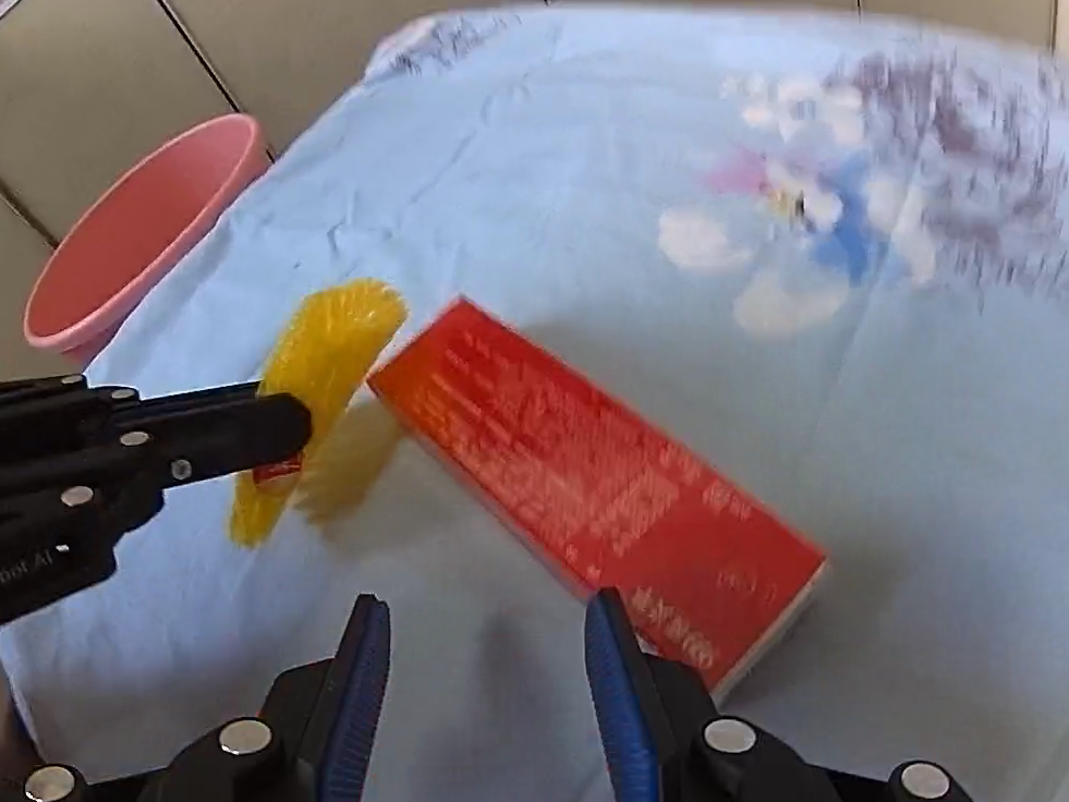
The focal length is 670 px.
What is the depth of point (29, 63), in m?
0.601
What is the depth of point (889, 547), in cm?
14.2
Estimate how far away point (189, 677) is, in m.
0.195
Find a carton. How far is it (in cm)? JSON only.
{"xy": [591, 472], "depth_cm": 15.7}
